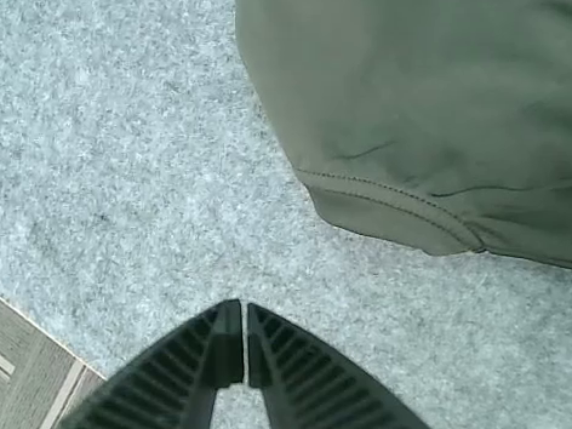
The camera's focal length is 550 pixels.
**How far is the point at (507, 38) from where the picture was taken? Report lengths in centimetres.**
From where the picture was taken, the point at (507, 38) is about 24 cm away.

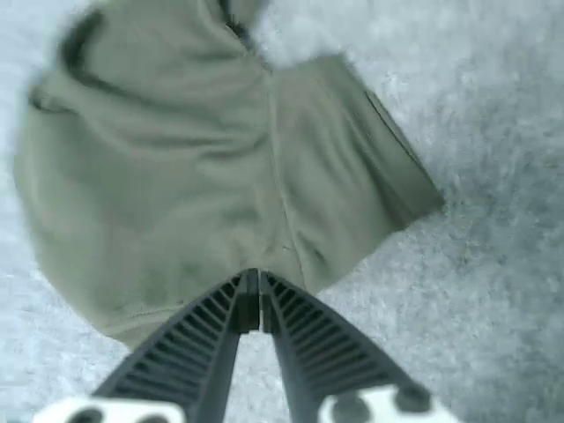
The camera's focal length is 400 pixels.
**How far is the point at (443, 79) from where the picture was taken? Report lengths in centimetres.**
From where the picture was taken, the point at (443, 79) is about 23 cm away.

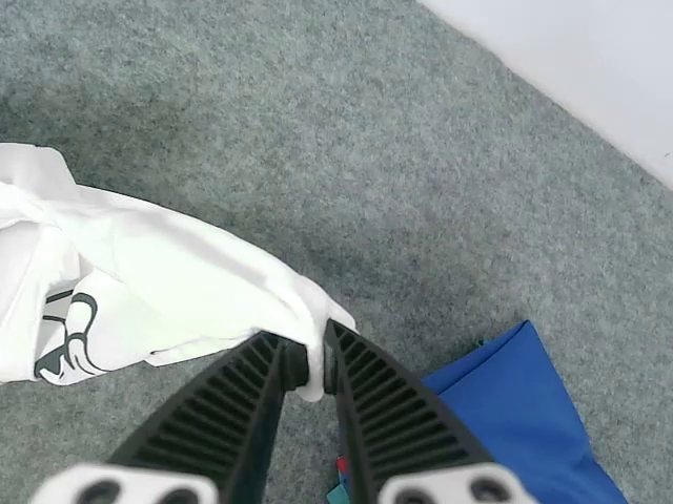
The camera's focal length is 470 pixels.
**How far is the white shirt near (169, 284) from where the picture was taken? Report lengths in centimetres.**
From where the picture was taken, the white shirt near (169, 284) is about 14 cm away.

